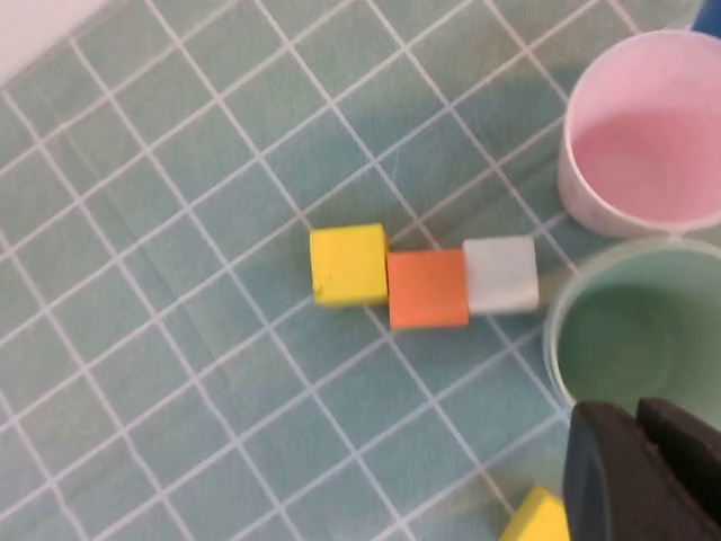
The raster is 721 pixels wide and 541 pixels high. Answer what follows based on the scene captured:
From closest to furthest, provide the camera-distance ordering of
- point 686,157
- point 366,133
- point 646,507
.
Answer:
point 646,507, point 686,157, point 366,133

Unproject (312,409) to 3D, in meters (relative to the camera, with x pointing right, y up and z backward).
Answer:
(-0.026, -0.068, -0.357)

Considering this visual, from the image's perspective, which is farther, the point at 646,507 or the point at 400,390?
the point at 400,390

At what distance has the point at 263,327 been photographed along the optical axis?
0.368m

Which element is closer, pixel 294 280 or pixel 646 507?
pixel 646 507

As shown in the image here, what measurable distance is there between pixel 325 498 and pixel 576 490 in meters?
0.258

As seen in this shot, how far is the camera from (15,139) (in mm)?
408

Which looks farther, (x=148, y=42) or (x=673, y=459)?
(x=148, y=42)

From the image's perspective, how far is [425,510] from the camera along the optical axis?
344 millimetres

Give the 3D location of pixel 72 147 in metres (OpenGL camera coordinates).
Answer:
(-0.168, 0.077, -0.401)

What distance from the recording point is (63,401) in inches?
14.82

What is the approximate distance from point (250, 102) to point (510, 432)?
0.752 ft

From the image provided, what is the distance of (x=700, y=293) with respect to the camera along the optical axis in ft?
0.901

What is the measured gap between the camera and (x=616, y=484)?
0.288 ft

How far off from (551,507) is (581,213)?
5.31 inches

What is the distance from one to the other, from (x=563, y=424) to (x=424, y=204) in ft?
0.434

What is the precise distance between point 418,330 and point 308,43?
0.575 ft

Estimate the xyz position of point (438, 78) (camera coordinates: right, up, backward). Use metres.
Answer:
(0.042, 0.111, -0.376)

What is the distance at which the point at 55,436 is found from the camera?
37.4cm

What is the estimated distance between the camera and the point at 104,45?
410 mm

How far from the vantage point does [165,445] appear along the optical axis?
36.5 centimetres

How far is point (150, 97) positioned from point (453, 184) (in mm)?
183

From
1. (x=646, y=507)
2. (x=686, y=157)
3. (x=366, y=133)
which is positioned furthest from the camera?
(x=366, y=133)
